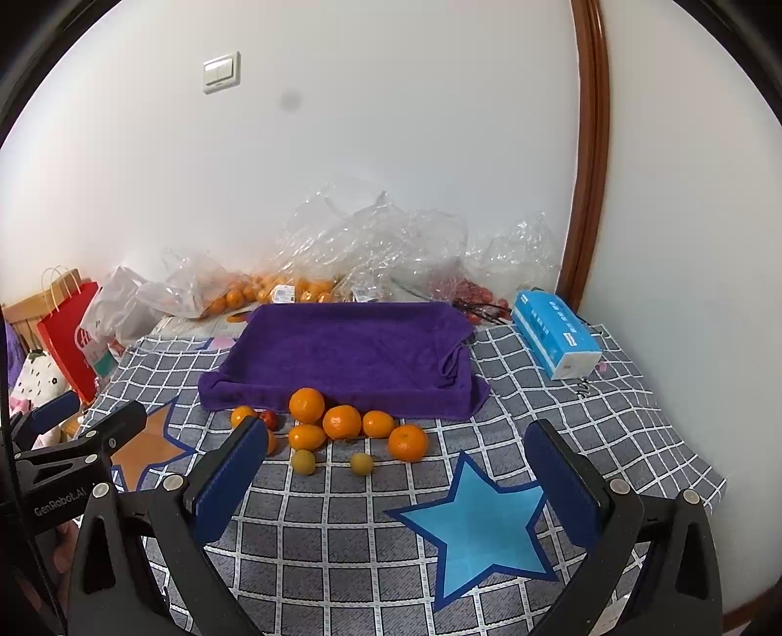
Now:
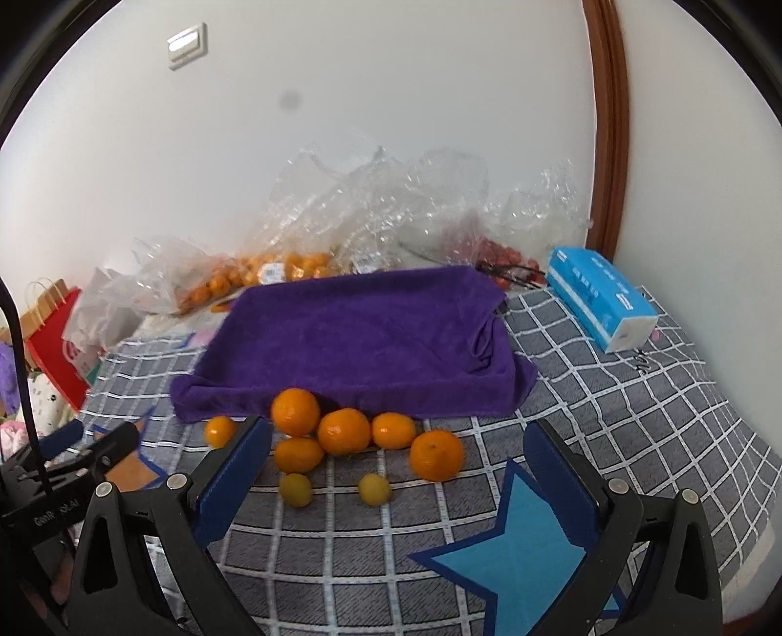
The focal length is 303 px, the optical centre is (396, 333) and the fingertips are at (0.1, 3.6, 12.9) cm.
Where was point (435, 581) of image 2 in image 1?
[401, 529]
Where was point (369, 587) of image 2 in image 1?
[354, 531]
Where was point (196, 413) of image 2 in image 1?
[220, 403]
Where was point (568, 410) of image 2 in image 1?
[511, 420]
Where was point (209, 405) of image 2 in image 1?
[232, 398]
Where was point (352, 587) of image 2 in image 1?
[342, 531]
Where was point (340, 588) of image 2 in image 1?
[333, 532]
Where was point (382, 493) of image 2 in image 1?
[367, 468]
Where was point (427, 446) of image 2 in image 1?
[400, 436]
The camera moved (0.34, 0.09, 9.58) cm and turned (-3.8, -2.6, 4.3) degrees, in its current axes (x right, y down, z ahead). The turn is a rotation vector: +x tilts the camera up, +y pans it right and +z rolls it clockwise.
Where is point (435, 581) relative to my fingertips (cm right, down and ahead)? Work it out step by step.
In image 1: (401, 529)
Lens distortion: too large to triangulate
Depth by eye ≈ 14.5 cm
Right of the camera ≈ 2.5 cm
Down from the camera ≈ 16.0 cm
From the fingertips = (right, down, depth) − fingertips = (2.5, 16.0, 14.5) − (0.1, 3.6, 12.9) = (2.4, 12.4, 1.6) cm
Between the fingers? no
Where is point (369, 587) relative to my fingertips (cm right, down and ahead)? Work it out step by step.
In image 1: (354, 531)
Lens distortion: too large to triangulate
Depth by eye ≈ 14.4 cm
Right of the camera ≈ -1.8 cm
Down from the camera ≈ 16.5 cm
From the fingertips = (right, down, depth) − fingertips = (-1.8, 16.5, 14.4) − (0.1, 3.6, 12.9) = (-1.9, 12.9, 1.5) cm
Between the fingers? no
